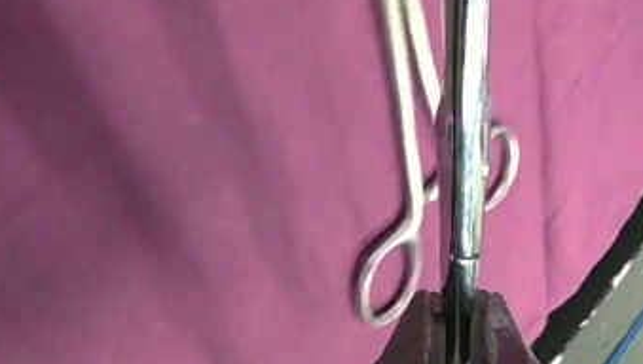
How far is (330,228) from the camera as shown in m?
0.192

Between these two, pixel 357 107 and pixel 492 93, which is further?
pixel 492 93

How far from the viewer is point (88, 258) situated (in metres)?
0.145

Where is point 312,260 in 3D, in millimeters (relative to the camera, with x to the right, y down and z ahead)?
(-1, 18, 192)

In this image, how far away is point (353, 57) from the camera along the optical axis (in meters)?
0.176

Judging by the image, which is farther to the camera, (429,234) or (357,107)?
(429,234)

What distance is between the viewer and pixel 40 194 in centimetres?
13.5

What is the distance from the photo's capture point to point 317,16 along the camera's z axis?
0.537 ft

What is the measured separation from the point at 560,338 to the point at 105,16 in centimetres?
28.3

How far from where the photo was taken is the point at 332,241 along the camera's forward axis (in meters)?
0.195

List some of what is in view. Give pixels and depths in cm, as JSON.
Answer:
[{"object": "scissors", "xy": [465, 33], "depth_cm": 10.8}]

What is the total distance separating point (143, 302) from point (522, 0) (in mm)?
126

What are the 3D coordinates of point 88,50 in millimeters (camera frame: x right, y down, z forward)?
(-34, -20, 131)

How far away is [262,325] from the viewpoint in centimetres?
18.7

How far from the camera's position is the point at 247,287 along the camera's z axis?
0.587 ft

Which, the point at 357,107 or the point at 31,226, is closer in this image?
the point at 31,226

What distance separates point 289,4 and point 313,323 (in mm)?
81

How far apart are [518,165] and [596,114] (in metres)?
0.050
